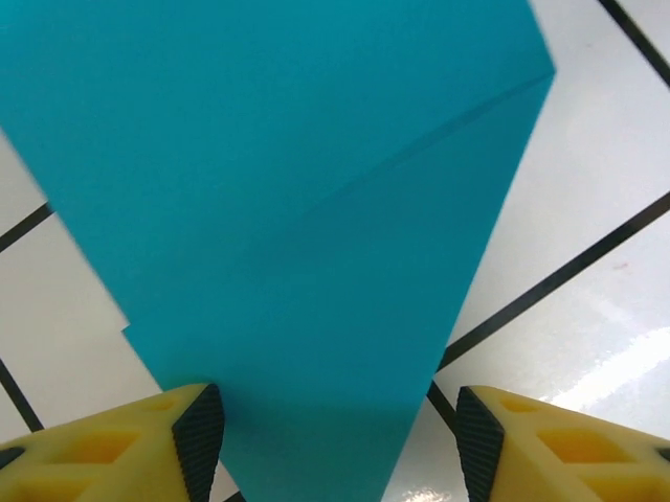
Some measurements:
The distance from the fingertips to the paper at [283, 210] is 0.053 m.
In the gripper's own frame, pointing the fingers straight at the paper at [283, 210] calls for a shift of 0.015 m left and 0.032 m up.
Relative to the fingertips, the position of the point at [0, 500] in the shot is lower.
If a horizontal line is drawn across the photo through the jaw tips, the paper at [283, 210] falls above it.
